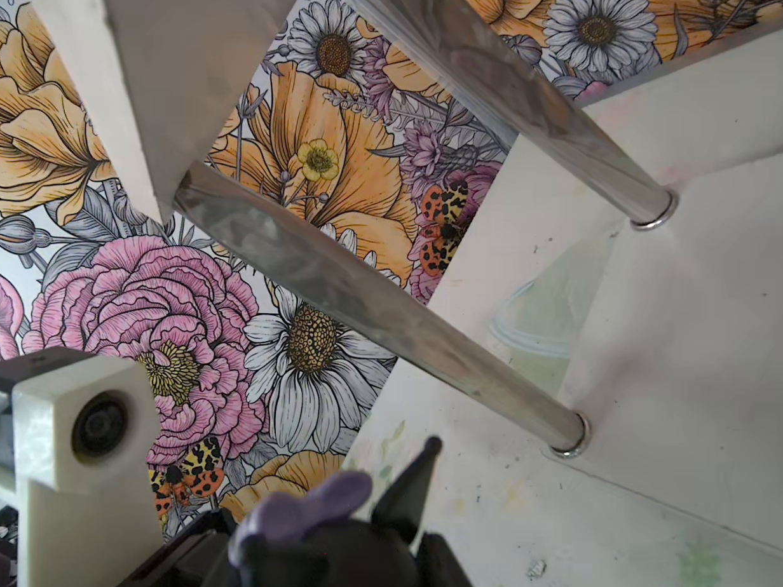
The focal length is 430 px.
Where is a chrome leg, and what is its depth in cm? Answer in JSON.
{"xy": [261, 232], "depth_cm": 20.2}
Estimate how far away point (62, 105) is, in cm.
55.6
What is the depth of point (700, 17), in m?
0.43
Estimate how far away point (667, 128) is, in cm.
41.4
